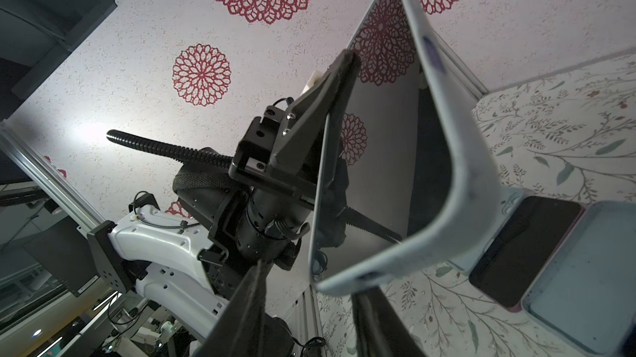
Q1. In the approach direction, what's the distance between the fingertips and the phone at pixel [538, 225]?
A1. That'd be 17.1 centimetres.

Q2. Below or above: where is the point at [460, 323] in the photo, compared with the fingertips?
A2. In the photo, the point at [460, 323] is below the fingertips.

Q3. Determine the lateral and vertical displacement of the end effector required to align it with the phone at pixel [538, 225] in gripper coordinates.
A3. Shift 29.1 centimetres to the right and 13.6 centimetres down.

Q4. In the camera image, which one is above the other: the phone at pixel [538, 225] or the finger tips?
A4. The phone at pixel [538, 225] appears above the finger tips in the camera image.

